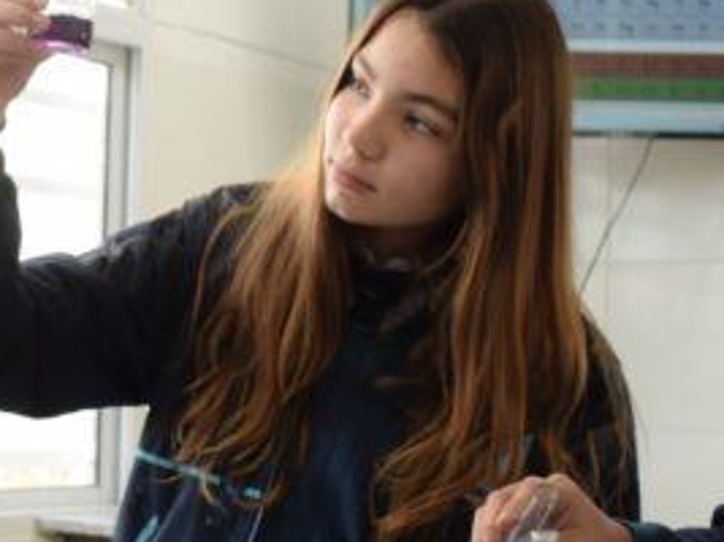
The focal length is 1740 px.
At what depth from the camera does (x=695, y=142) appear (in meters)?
3.79

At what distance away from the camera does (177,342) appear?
66.0 inches

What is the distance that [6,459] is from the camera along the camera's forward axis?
3.41 m

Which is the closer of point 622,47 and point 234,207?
point 234,207

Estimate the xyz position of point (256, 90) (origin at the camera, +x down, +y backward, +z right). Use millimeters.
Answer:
(-401, -3877, -236)

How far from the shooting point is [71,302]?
1.62 meters

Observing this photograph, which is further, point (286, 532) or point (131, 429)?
point (131, 429)

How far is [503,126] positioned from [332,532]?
424 mm

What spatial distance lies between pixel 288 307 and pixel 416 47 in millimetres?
289

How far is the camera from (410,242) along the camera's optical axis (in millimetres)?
1716

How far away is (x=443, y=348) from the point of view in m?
1.57

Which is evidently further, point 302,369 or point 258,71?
point 258,71

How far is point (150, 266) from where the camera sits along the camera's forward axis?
1.69m

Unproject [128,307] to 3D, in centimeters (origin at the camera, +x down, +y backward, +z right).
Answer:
(4, -166, -22)

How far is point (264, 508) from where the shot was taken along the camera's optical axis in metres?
1.52

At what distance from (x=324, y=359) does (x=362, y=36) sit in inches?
14.5

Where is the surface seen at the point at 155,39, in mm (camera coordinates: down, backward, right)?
(-484, -3610, -429)

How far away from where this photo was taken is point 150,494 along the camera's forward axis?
5.28ft

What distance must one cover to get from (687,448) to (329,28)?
1.25m

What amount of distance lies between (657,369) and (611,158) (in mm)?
475

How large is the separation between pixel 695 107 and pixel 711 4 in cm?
21
